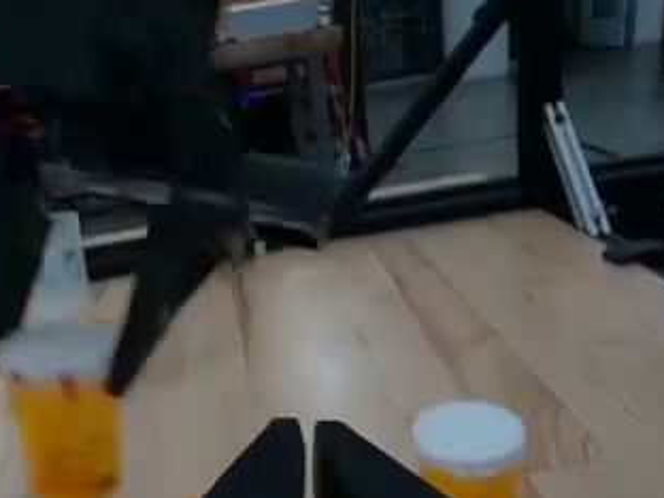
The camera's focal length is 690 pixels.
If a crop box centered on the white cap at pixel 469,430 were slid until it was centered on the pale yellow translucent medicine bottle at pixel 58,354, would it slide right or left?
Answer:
Left.
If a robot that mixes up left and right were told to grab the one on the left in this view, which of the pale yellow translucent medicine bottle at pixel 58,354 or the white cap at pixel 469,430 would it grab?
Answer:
The white cap.
